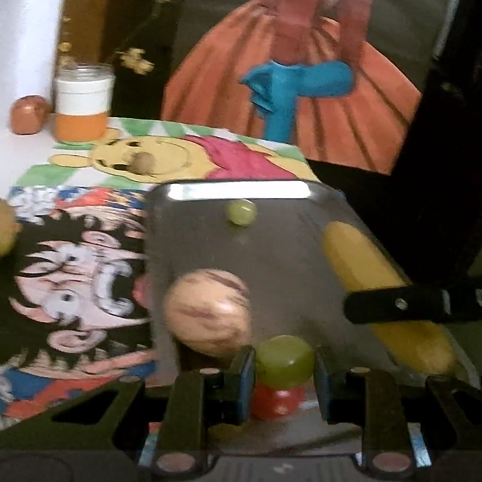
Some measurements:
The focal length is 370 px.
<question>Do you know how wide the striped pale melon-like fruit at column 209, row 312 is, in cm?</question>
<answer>4.9 cm</answer>
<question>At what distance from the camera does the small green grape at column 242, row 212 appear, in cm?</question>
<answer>33.5 cm</answer>
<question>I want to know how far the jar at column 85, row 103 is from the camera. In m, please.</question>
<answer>0.406 m</answer>
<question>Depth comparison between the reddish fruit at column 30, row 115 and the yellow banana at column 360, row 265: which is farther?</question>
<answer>The reddish fruit</answer>
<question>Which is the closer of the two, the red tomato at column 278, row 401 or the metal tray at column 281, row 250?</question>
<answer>The red tomato</answer>
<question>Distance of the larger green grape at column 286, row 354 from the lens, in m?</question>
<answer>0.139 m</answer>
